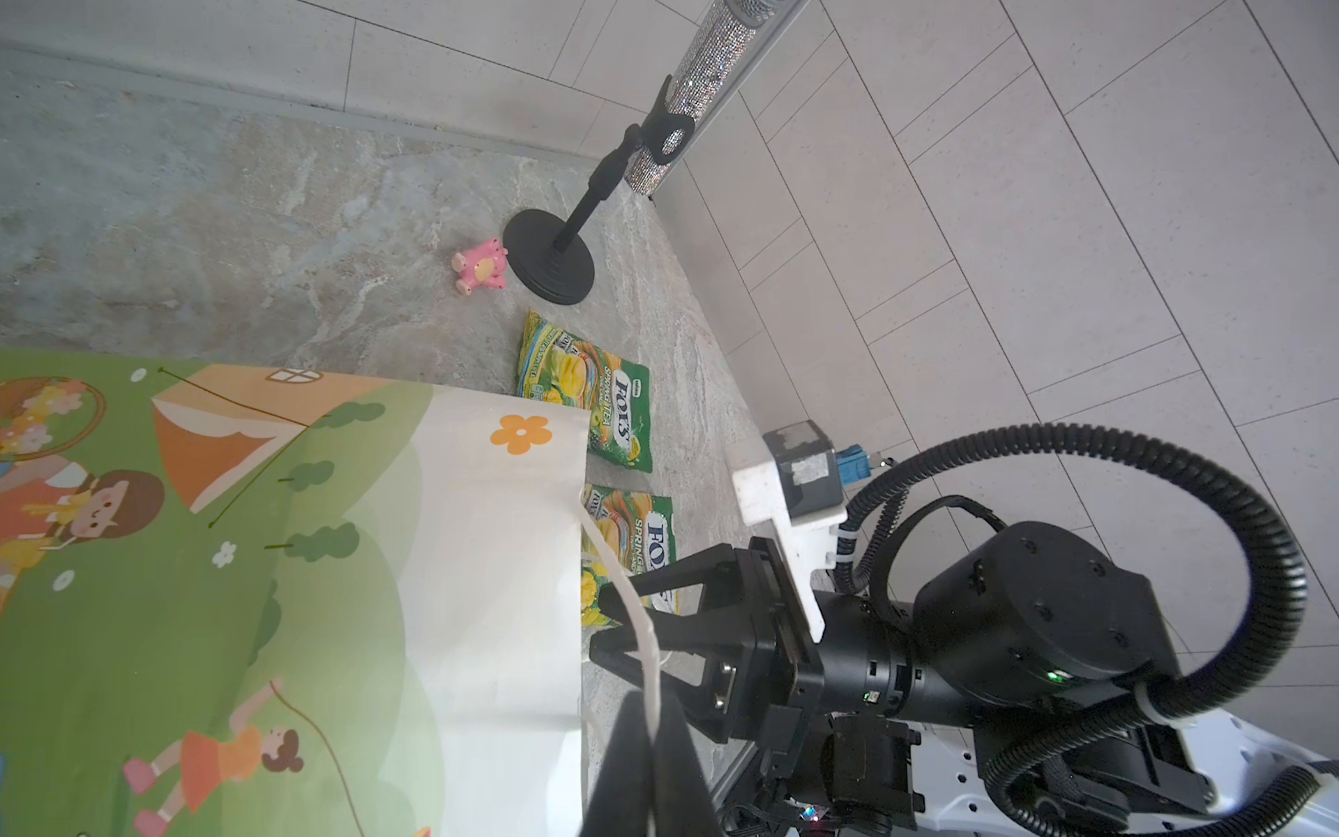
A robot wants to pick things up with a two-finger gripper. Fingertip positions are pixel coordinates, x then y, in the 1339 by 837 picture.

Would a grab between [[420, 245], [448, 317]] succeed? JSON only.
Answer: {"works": false, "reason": "misses"}

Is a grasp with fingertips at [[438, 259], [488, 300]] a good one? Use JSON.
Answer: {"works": true}

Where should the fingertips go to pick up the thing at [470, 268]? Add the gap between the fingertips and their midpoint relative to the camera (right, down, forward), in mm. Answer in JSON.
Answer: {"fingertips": [[460, 244], [494, 304]], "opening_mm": 67, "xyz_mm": [-174, -163, 476]}

